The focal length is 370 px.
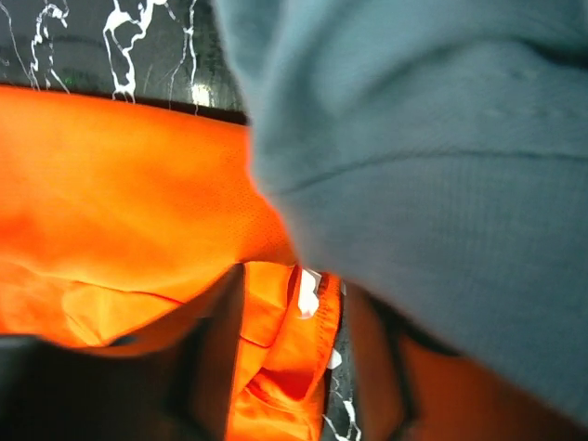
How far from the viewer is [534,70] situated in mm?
95

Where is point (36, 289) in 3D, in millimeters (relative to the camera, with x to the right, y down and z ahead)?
(-234, 62, 329)

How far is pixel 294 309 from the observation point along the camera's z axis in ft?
0.611

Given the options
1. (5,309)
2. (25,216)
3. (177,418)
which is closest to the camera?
(177,418)

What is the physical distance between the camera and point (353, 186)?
12.1cm

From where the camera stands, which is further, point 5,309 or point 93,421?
point 5,309

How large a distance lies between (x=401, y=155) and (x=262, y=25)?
65 mm

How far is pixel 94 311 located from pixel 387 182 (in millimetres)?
257

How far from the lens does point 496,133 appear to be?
0.097 meters

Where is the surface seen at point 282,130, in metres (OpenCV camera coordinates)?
(-0.004, -0.031, 0.125)

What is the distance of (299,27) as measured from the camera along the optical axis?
0.360 ft

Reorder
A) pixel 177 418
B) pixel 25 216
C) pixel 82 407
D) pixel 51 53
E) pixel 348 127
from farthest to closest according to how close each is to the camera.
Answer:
pixel 25 216
pixel 51 53
pixel 348 127
pixel 177 418
pixel 82 407

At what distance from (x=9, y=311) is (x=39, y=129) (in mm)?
256

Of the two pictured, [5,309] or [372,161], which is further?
[5,309]

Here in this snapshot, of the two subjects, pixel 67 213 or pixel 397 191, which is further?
pixel 67 213

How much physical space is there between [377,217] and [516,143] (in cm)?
4.4

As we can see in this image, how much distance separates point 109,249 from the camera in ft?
0.751

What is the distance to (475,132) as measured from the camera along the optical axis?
99 millimetres

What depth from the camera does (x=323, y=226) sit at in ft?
0.427

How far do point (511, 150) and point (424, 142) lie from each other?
0.023m

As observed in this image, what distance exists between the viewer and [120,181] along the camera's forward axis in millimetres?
208

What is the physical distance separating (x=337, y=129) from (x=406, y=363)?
0.079 m

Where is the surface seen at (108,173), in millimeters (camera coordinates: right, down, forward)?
(-108, -28, 212)
